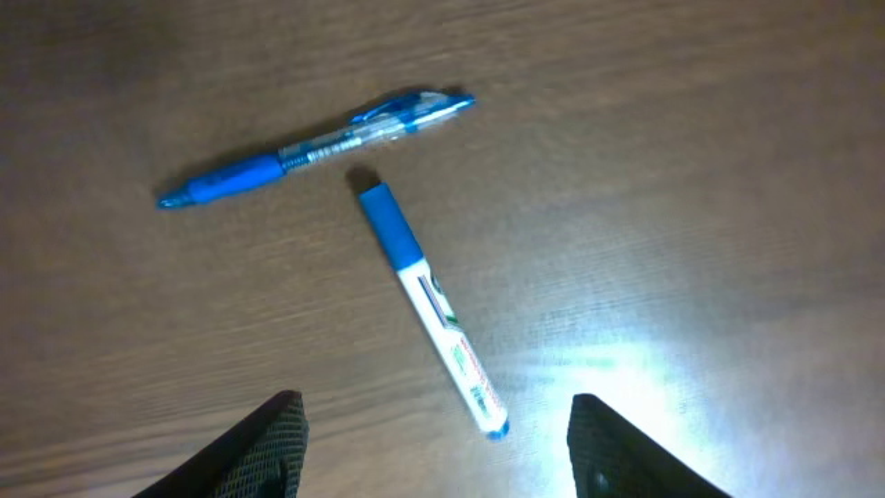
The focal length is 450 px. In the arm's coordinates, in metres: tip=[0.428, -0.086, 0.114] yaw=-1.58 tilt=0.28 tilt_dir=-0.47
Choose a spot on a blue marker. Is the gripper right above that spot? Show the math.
Blue marker: pixel (397, 241)
Where the gripper would land: (408, 282)
Error right in the picture ≈ -0.005 m
Error up in the picture ≈ 0.019 m
Picture right, in the arm's axes = (cos(yaw), sin(yaw)) = (cos(-1.58), sin(-1.58)) = (-0.009, -1.000)
Picture up, in the arm's axes = (-sin(yaw), cos(yaw)) = (1.000, -0.009)
Move = error right · picture right + error up · picture up = -0.005 · (-0.009, -1.000) + 0.019 · (1.000, -0.009) = (0.019, 0.005) m
Goal = tip + move = (0.428, -0.086) + (0.019, 0.005) = (0.447, -0.081) m
Distance to move = √(0.019² + 0.005²) = 0.01965 m
Lined up (within 0.02 m)? 0.01965 < 0.02, so yes
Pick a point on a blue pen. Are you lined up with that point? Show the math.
Blue pen: pixel (419, 109)
Where the gripper would land: (408, 282)
Error right in the picture ≈ 0.005 m
Error up in the picture ≈ 0.076 m
Picture right, in the arm's axes = (cos(yaw), sin(yaw)) = (cos(-1.58), sin(-1.58)) = (-0.009, -1.000)
Picture up, in the arm's axes = (-sin(yaw), cos(yaw)) = (1.000, -0.009)
Move = error right · picture right + error up · picture up = 0.005 · (-0.009, -1.000) + 0.076 · (1.000, -0.009) = (0.076, -0.006) m
Goal = tip + move = (0.428, -0.086) + (0.076, -0.006) = (0.504, -0.092) m
Distance to move = √(0.076² + (-0.006)²) = 0.076 m
Lined up (within 0.02 m)? 0.076 ≥ 0.02, so no
